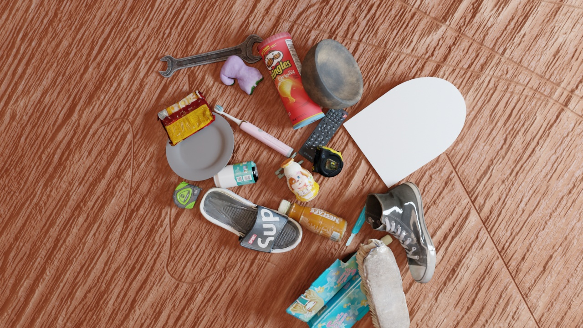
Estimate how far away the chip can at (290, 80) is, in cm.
99.4
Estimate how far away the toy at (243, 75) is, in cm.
102.6
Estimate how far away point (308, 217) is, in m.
0.979
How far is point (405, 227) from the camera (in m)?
0.917
